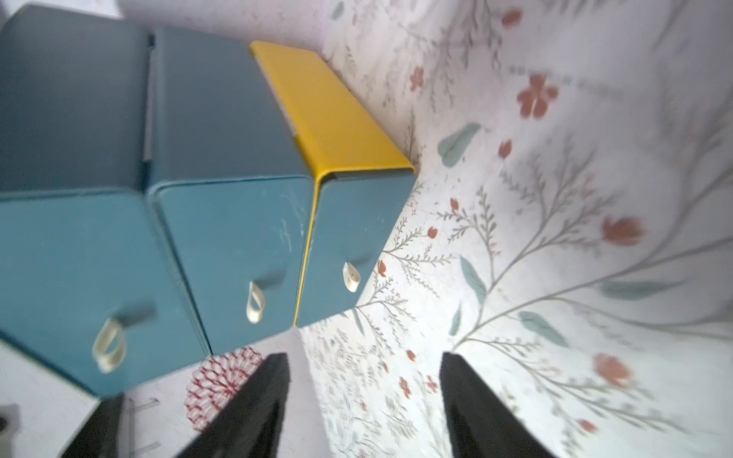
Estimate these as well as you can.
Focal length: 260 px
> What move do the gripper fingers need, in their own frame, to reach the yellow sleeve seen at (333, 115) (inches)? Just the number. Use signs: + is right and up and forward.
(-0.9, +2.8, +5.4)
> How much farther forward along the gripper's axis is the cream loop pulls seen at (253, 302) than the fingertips (inches)? Just the number.
2.9
> How far should the hand move laterally to line up with the cream loop pulls seen at (253, 302) (inches)? Just the number. Positive means right.
-3.1
